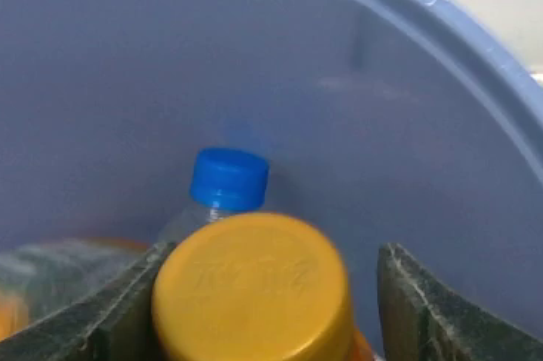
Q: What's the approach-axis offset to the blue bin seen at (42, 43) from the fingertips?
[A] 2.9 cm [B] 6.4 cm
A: B
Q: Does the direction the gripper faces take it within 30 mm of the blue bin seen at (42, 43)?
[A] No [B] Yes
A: A
